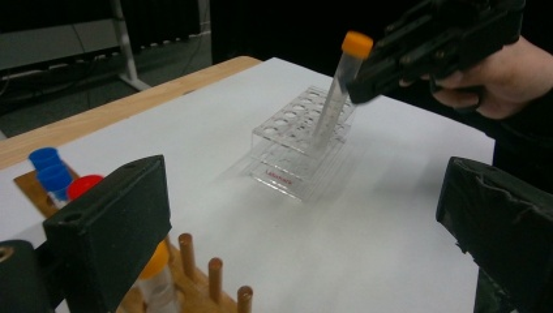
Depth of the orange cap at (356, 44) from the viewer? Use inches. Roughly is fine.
About 8 inches
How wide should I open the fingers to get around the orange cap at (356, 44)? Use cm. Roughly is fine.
About 2 centimetres
